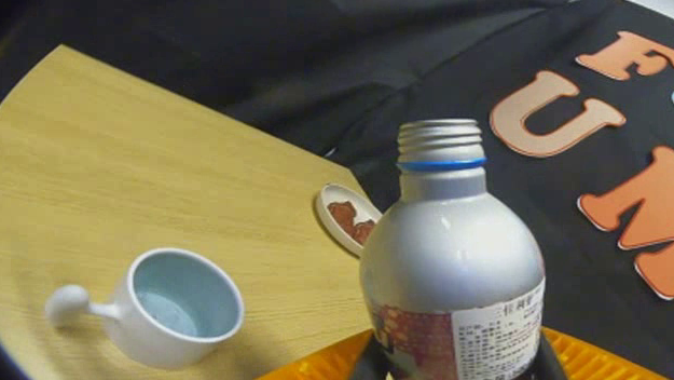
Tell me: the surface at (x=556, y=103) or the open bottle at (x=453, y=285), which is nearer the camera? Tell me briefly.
It looks like the open bottle at (x=453, y=285) is nearer.
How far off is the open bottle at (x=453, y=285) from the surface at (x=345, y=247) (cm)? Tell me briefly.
They're about 45.8 centimeters apart.
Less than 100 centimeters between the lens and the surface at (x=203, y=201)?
Yes.
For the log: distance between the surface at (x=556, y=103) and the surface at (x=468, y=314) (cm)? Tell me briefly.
That's roughly 91.2 centimeters.
